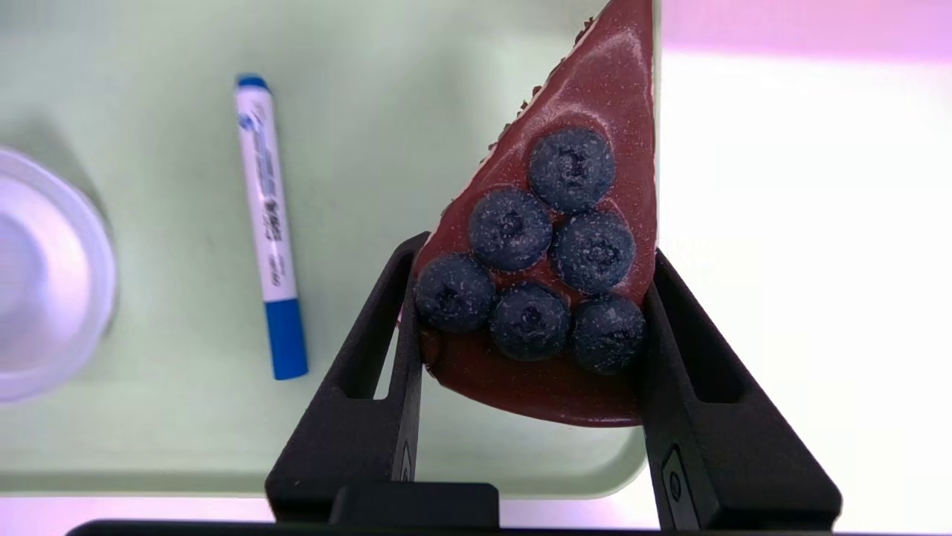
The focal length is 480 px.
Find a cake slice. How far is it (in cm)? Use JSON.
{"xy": [533, 269], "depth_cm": 10.6}
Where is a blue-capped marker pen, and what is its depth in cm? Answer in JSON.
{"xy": [253, 94], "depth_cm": 22.7}
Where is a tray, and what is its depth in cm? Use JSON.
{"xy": [173, 418], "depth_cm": 24.7}
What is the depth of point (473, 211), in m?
0.104
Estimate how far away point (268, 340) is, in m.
0.245
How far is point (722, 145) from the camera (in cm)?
24.2
